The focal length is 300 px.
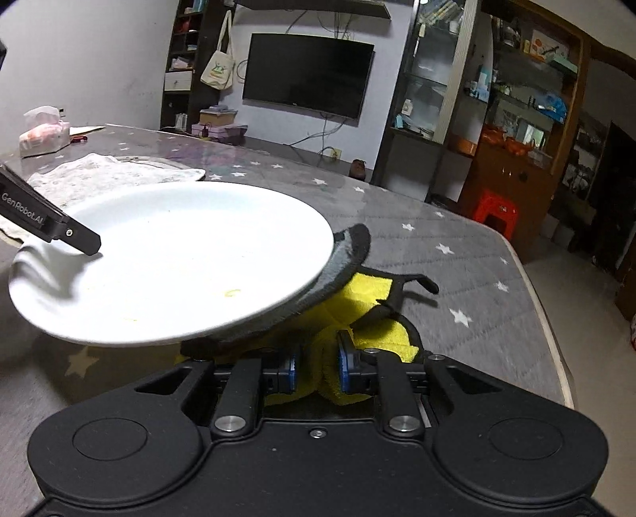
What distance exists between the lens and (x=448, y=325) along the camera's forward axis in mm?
225

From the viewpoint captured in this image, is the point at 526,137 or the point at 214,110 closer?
the point at 526,137

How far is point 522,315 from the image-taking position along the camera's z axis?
259 mm

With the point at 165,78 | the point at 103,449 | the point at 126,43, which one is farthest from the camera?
the point at 165,78

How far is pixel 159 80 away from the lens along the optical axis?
2019 millimetres

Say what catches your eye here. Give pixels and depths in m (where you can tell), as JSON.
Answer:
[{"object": "tissue pack", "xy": [42, 133]}, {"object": "bowl", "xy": [171, 263]}, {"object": "red stool", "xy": [493, 209], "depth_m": 1.686}]

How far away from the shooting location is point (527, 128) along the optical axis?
1747mm

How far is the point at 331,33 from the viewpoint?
179.4cm

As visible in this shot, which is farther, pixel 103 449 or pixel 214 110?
pixel 214 110

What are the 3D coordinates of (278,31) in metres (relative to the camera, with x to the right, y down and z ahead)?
(-0.336, -1.921, 1.894)

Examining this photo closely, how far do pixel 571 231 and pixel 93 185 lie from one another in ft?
14.362

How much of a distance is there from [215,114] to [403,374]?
261.2cm

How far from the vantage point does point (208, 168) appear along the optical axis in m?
0.434

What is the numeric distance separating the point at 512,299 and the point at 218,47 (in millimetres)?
2811

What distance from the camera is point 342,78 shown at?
1928 mm

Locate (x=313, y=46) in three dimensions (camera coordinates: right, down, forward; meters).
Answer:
(-0.040, -1.678, 1.852)

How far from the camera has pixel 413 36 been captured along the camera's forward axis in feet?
4.422

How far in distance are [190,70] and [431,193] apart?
2.244m
